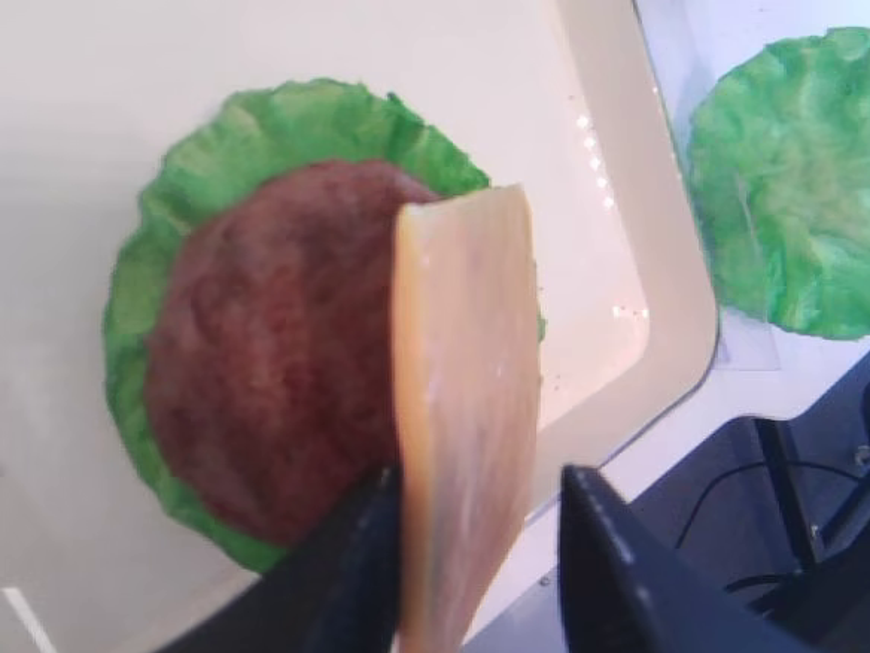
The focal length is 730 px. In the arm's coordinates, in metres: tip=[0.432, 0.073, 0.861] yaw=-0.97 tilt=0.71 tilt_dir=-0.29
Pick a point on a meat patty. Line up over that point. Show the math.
Meat patty: pixel (270, 404)
Going straight down, the gripper lands at: (369, 463)
Gap right in the picture ~ -0.022 m
Gap up in the picture ~ 0.014 m
Picture right, in the arm's axes = (cos(yaw), sin(yaw)) = (cos(-0.97), sin(-0.97)) = (0.565, -0.825)
Picture up, in the arm's axes = (-sin(yaw), cos(yaw)) = (0.825, 0.565)
Move = gap right * picture right + gap up * picture up = -0.022 * (0.565, -0.825) + 0.014 * (0.825, 0.565) = (-0.001, 0.026) m
New position = tip + move = (0.432, 0.073) + (-0.001, 0.026) = (0.431, 0.099) m
Distance to move = sqrt((-0.001)**2 + 0.026**2) = 0.026 m
Already lined up (within 0.02 m)? 0.026 >= 0.02, so no
